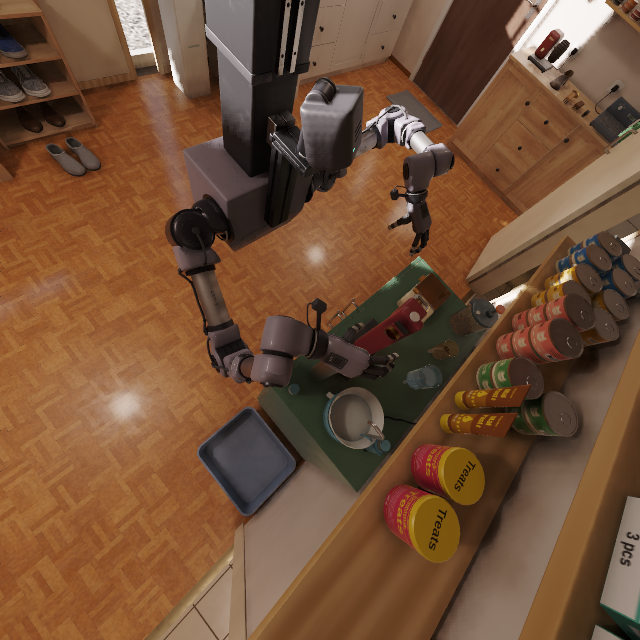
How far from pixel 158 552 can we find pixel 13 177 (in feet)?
7.702

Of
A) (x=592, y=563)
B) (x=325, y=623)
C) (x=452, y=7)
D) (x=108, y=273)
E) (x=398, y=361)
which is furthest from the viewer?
(x=452, y=7)

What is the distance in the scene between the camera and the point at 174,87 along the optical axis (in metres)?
2.296

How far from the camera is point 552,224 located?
174.8cm

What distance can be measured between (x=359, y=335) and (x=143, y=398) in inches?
49.92

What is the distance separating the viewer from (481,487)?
1.259 feet

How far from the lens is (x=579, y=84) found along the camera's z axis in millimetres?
2425

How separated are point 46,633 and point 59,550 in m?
0.284

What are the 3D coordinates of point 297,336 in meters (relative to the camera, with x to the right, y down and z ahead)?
(-0.042, 0.031, 0.504)

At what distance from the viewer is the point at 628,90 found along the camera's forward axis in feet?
7.411

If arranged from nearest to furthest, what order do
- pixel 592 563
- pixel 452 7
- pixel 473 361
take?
pixel 592 563 < pixel 473 361 < pixel 452 7

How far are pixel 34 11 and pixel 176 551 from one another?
2.832 meters

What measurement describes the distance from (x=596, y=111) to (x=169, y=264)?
3741mm

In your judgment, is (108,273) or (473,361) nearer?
(473,361)

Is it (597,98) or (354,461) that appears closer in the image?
(354,461)

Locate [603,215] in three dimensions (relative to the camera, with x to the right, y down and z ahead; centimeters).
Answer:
(161.0, -59.4, 154.0)

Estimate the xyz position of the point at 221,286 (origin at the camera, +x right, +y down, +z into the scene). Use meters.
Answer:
(-0.661, -0.225, 1.820)

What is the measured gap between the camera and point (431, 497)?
0.362m

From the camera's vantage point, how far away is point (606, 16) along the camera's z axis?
2.138 meters

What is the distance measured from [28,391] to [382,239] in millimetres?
2471

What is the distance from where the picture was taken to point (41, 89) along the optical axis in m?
1.637

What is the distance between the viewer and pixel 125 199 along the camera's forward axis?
1.847 m
